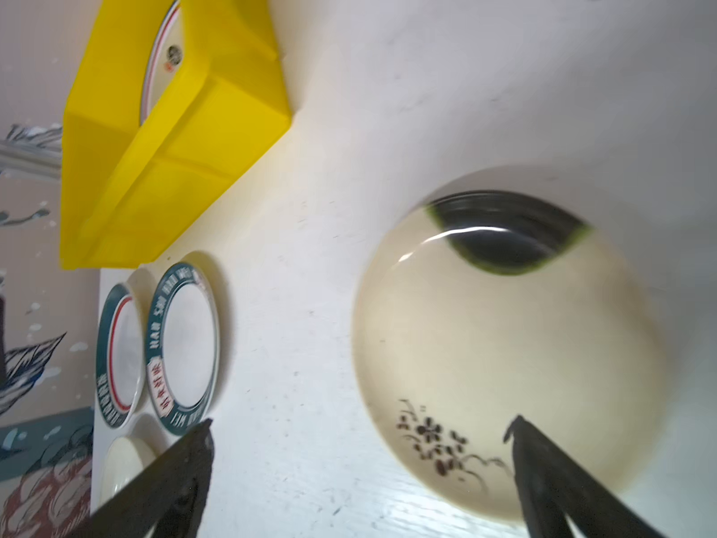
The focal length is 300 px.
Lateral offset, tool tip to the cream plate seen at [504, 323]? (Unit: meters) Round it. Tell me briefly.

From here, 0.08 m right.

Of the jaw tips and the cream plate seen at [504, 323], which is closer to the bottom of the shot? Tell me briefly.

The jaw tips are closer to the bottom edge than the cream plate seen at [504, 323].

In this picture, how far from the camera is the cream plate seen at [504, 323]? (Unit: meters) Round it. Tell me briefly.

About 0.16 m from the camera.

